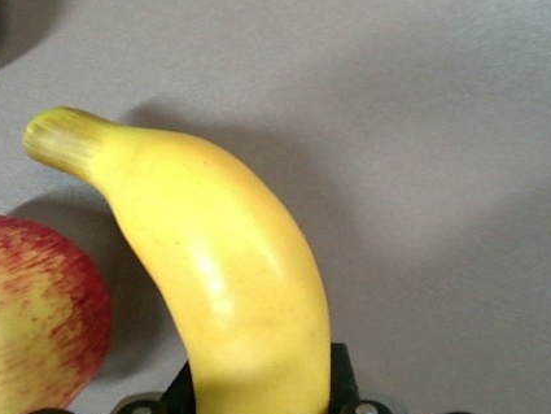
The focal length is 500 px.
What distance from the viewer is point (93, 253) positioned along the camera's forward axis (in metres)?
0.179

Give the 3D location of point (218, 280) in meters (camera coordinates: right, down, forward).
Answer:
(-0.013, 0.017, 0.116)

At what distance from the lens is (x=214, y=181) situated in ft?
0.396

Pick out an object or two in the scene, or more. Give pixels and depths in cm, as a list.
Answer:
- banana (226, 274): 11.6 cm

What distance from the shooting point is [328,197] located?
0.545ft

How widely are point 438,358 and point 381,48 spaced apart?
10.5 centimetres

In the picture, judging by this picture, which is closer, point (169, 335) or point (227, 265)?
point (227, 265)

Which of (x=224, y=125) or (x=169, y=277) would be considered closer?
(x=169, y=277)

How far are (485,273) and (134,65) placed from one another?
136mm

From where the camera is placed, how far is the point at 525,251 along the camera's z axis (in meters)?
0.160

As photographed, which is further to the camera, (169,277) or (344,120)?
(344,120)

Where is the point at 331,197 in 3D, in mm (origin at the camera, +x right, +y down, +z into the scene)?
(19, -3, 166)

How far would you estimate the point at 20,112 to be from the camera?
176 millimetres

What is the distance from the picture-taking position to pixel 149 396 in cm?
13.3

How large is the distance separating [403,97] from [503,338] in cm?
8.7

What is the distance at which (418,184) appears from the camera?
0.532 ft

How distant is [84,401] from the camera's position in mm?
187

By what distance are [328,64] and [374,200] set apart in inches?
1.84
